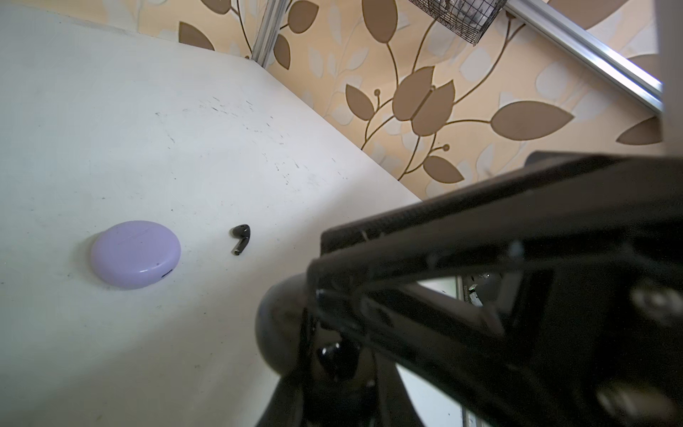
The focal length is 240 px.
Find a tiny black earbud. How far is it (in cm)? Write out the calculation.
Position in the image: (240, 232)
Edge pixels: (240, 225), (242, 251)
Size in pixels = √((242 - 240)² + (251 - 225)²) = 26 px
Physical size ≈ 2.5 cm
Depth = focal length · physical size / size in pixels = 240 · 2.5 / 26 = 23.1 cm
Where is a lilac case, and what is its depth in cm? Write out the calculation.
Position in the image: (136, 251)
Edge pixels: (135, 220), (135, 288)
Size in pixels = 288 - 220 = 68 px
Physical size ≈ 4.7 cm
Depth = focal length · physical size / size in pixels = 240 · 4.7 / 68 = 16.6 cm
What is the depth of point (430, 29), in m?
0.560
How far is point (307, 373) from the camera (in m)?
0.073
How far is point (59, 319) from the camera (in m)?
0.138
